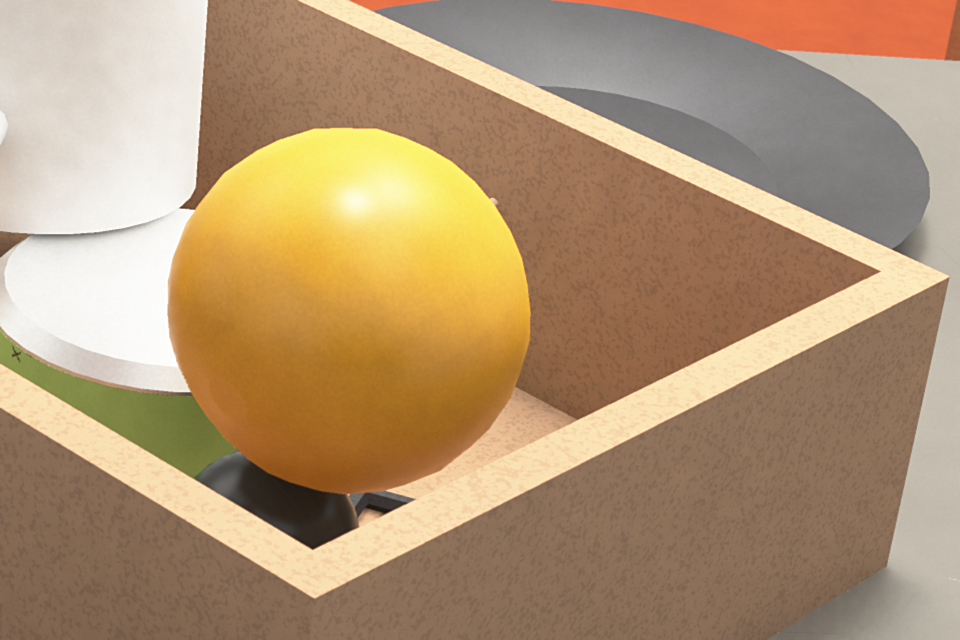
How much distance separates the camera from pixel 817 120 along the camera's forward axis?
0.893 meters

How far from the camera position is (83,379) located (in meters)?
0.667

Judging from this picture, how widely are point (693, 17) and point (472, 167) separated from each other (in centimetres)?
190.6

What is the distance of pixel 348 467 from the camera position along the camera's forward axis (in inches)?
23.42

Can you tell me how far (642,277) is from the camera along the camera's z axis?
0.711m

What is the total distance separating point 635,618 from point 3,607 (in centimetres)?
12.6

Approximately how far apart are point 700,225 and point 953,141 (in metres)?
0.245

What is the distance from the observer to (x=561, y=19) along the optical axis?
93.3 centimetres

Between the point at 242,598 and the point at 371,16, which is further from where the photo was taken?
the point at 371,16

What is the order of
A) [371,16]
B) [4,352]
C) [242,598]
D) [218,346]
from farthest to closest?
1. [371,16]
2. [4,352]
3. [218,346]
4. [242,598]

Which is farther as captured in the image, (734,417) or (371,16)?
(371,16)

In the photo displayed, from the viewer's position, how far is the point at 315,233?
0.581 meters

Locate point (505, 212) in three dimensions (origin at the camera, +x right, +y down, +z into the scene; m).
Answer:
(0.006, -0.026, 0.734)

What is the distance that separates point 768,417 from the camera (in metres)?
0.628

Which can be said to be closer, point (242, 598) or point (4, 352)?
point (242, 598)

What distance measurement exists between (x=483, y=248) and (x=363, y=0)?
1991mm

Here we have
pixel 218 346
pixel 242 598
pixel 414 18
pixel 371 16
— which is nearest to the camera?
pixel 242 598

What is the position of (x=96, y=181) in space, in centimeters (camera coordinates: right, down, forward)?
(-8.9, -3.2, 71.0)

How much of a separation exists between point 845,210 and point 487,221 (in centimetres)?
26.3

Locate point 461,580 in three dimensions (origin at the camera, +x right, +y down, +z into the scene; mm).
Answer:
(-3, 48, 561)

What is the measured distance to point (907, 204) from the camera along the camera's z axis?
84.3cm

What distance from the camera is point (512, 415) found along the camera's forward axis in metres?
0.736

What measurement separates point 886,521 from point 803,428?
2.36 inches
